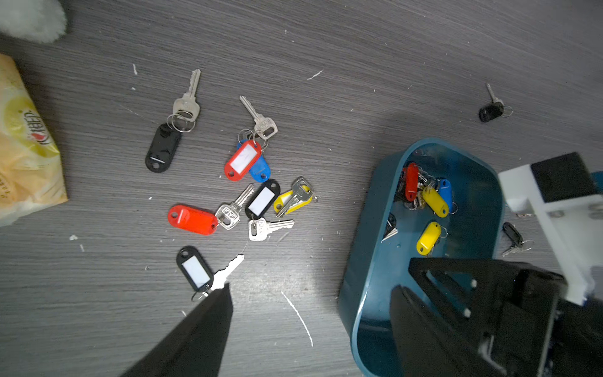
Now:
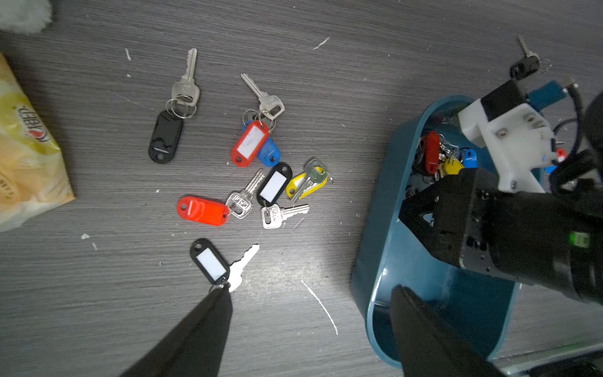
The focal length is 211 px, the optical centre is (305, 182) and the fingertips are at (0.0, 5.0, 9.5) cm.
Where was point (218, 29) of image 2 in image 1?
[221, 54]
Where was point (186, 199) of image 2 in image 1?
[177, 207]
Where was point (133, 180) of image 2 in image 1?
[127, 186]
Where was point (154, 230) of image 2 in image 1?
[143, 235]
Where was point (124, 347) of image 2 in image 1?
[101, 350]
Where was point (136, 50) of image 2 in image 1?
[143, 66]
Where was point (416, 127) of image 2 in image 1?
[400, 160]
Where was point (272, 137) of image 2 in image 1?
[264, 155]
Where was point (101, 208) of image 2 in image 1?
[93, 211]
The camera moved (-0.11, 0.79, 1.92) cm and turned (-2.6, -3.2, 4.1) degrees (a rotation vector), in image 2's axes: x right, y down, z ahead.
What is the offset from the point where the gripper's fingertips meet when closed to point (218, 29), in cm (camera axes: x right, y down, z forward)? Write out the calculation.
Same point in image 1: (221, 54)
Lens distortion: small
Without the rotation = (221, 54) rotated by (2.6, 3.2, -4.1) degrees = (223, 50)
Shift in y = 50 − 29 = 21 px
Pixels from centre = 50 − 182 = -132 px
Depth = (focal length × move down − pixels from centre × move ahead) / shift = (211 × 0.79 − (-132) × 1.92) / 21 = (166.69 − (-253.44)) / 21 = 420.13 / 21 = 20.0 cm
Right of the camera ≈ -8.4 cm
Down from the camera ≈ -13.6 cm
Offset = (right, down, depth) − fingertips = (-8.4, -13.6, 20.0) − (0.0, 5.0, 9.5) = (-8.4, -18.6, 10.5) cm
Between the fingers? no
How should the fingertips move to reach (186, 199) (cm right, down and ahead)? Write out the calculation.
Same point in image 1: (177, 207)
Lens distortion: small, but non-square pixels can throw off triangulation
Depth ≈ 20.6 cm
Right of the camera ≈ -11.7 cm
Down from the camera ≈ 1.5 cm
Offset = (right, down, depth) − fingertips = (-11.7, 1.5, 20.6) − (0.0, 5.0, 9.5) = (-11.7, -3.5, 11.1) cm
Between the fingers? no
